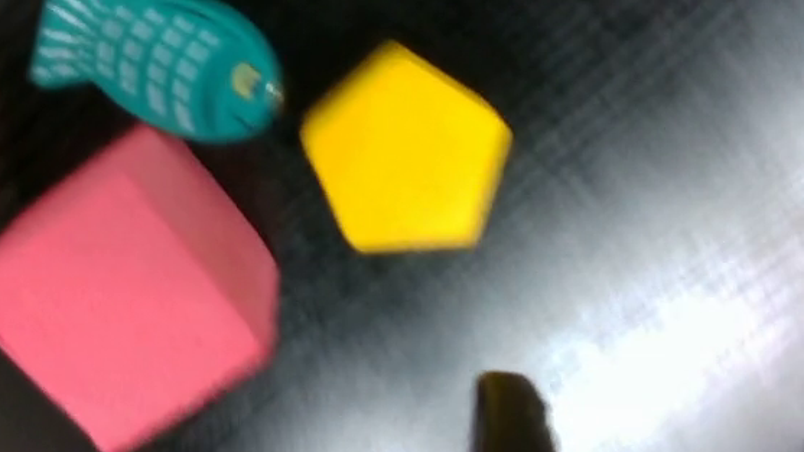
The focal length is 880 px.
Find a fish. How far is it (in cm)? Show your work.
Location: (171, 52)
Edge pixels: (43, 11), (282, 95)
Size in the image = sqrt((282 - 43)^2 + (95 - 11)^2) = 253 px
Real size ≈ 4.2 cm
Distance from the camera = focal length * real size / size in the image = 880 * 4.2 / 253 = 14.6 cm
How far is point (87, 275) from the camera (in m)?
0.137
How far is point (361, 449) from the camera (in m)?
0.182
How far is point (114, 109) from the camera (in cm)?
16.1
